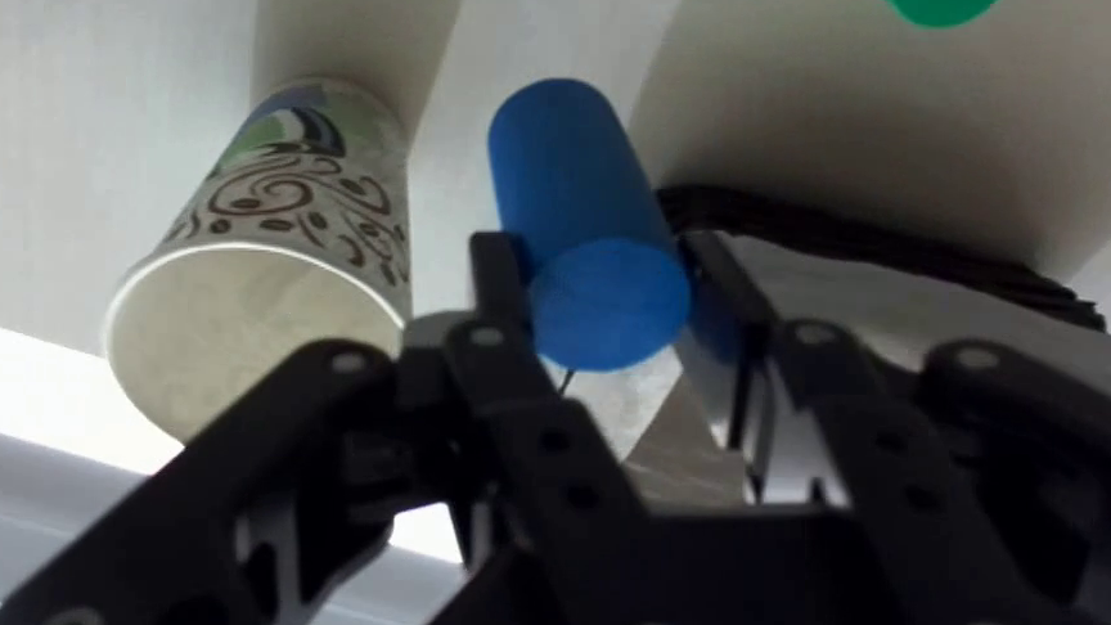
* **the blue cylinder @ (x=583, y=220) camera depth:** 15.5 cm
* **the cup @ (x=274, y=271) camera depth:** 25.6 cm
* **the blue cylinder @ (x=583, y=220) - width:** 2.5 cm
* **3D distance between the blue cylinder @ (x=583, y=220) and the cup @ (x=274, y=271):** 12.2 cm
